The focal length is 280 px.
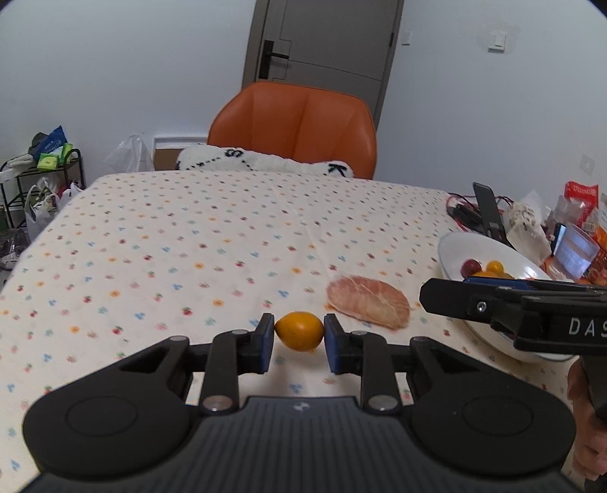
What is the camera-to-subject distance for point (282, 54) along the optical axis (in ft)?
4.22

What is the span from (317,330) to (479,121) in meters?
1.21

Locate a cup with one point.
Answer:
(577,254)

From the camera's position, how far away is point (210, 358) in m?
0.08

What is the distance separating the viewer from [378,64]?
4.661 ft

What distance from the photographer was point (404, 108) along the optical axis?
4.514 feet

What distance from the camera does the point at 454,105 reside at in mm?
1025

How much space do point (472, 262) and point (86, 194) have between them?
1.684 feet

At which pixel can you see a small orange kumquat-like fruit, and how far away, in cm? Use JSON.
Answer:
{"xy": [300, 331], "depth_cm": 14.3}

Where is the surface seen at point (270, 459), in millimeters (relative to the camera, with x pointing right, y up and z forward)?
(-6, -39, 43)

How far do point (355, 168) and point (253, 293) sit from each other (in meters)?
0.56

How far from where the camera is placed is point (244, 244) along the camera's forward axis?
0.28 m

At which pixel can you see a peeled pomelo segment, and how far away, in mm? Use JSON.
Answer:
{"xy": [369, 300], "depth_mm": 218}

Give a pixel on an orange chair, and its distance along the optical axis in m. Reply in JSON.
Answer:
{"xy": [300, 125], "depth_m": 0.762}

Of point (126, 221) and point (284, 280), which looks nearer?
point (284, 280)

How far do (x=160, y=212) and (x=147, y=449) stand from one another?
311 mm

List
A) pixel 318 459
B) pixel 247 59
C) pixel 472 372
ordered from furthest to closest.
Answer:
pixel 247 59
pixel 472 372
pixel 318 459

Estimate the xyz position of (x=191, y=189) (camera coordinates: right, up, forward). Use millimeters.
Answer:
(-155, 90, 370)

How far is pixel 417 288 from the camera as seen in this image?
264 mm

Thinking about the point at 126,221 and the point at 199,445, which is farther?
the point at 126,221

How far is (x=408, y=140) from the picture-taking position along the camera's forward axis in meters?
1.39
